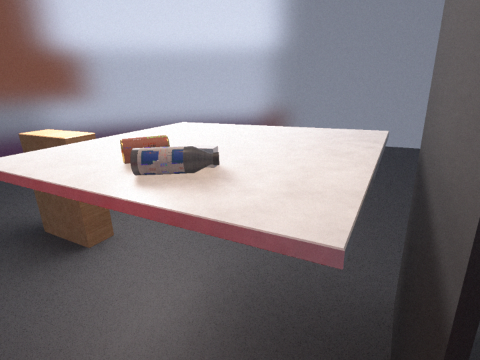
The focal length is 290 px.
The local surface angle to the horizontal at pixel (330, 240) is 0°.
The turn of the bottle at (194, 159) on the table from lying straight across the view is 2°.
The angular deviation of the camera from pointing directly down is 72°.
